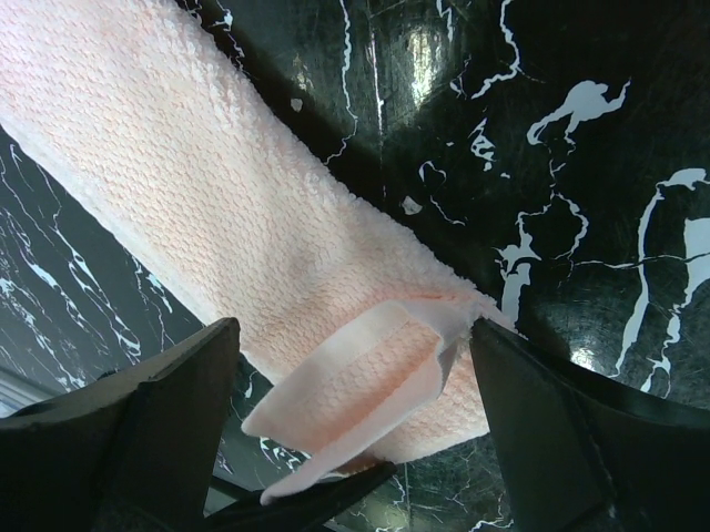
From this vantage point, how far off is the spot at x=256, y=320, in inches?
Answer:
6.9 in.
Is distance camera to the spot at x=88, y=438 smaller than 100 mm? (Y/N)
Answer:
Y
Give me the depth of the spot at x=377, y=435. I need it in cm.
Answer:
16.3 cm from the camera.
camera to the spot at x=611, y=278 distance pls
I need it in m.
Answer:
I'd estimate 0.123 m.
